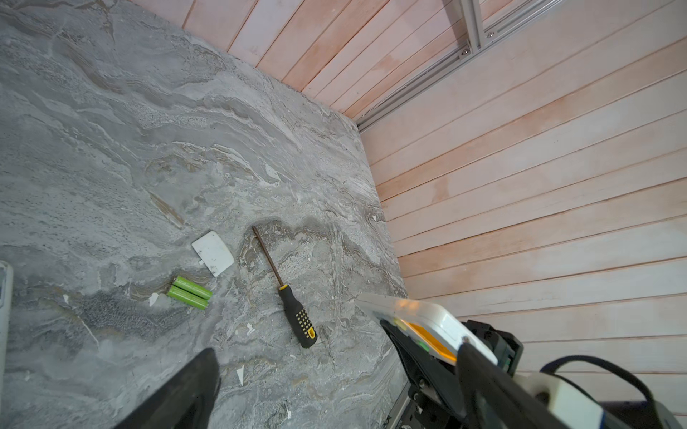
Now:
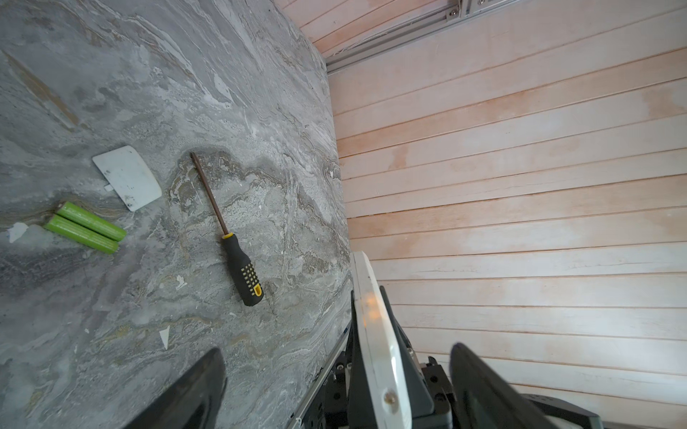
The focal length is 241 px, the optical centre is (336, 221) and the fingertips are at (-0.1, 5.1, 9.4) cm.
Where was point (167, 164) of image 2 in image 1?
[236, 238]
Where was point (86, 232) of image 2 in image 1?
[189, 295]
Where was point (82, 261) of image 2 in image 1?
[186, 316]
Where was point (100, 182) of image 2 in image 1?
[196, 259]
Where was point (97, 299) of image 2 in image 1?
[195, 343]
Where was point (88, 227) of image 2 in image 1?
[189, 291]
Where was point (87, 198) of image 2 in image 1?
[189, 271]
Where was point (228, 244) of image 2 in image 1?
[283, 294]
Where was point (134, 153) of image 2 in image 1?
[215, 235]
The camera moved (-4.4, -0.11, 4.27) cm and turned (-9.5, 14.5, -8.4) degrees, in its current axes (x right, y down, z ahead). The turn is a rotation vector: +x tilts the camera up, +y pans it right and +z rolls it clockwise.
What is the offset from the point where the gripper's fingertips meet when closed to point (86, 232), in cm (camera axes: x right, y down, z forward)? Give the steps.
Match in image 1: (189, 295)
Lens distortion: small
Without the rotation = (189, 295) rotated by (9.5, -14.5, 8.4) degrees = (86, 233)
Disparity in y = 233 - 232 = 1 px, too small to triangulate
Estimated depth ≈ 18.3 cm
Right of the camera = (x - centre x) · depth / focal length = (86 - 336) · 18.3 / 241 = -19.0 cm
Down from the camera = (y - centre y) · depth / focal length = (232 - 221) · 18.3 / 241 = 0.8 cm
Offset = (right, down, depth) - fingertips = (-19.0, 0.8, 18.3) - (-0.1, 5.1, 9.4) = (-18.9, -4.3, 8.9) cm
Between the fingers? no
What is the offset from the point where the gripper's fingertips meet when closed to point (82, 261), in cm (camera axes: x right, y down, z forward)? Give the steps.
Match in image 1: (186, 316)
Lens distortion: small
Without the rotation = (186, 316) rotated by (9.5, -14.5, 8.4) degrees = (81, 257)
Disparity in y = 257 - 261 = -4 px, too small to triangulate
Estimated depth ≈ 18.6 cm
Right of the camera ≈ -19.7 cm
Down from the camera ≈ 2.9 cm
Offset = (right, down, depth) - fingertips = (-19.7, 2.9, 18.6) - (-0.1, 5.1, 9.4) = (-19.6, -2.2, 9.2) cm
Between the fingers? no
